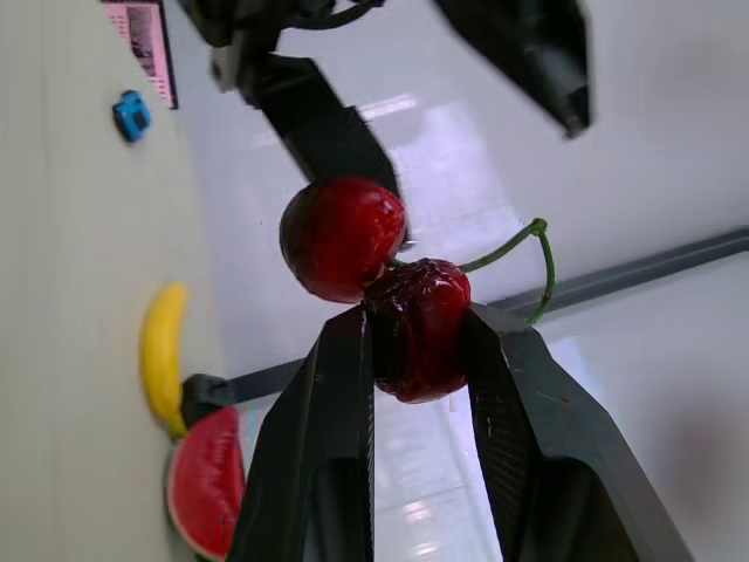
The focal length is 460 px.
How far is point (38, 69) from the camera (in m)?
0.40
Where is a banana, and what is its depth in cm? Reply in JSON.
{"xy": [162, 322], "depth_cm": 45.3}
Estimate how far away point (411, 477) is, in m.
0.76
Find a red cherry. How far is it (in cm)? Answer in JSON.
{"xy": [342, 227], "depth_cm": 9.7}
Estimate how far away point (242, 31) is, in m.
0.13
